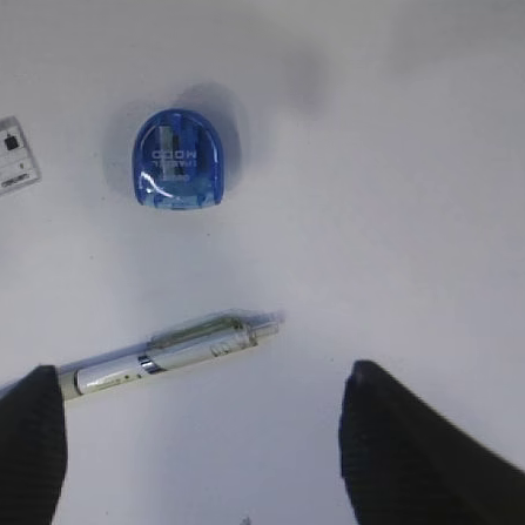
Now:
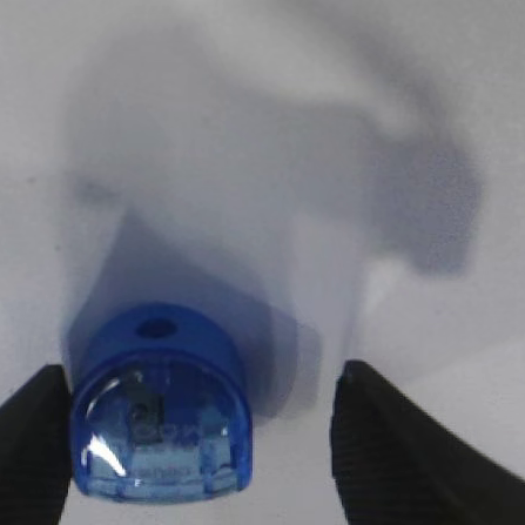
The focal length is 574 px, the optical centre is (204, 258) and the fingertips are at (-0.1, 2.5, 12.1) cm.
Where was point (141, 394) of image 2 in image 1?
[166, 133]
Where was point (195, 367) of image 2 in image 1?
[193, 121]
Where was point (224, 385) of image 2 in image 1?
[208, 136]
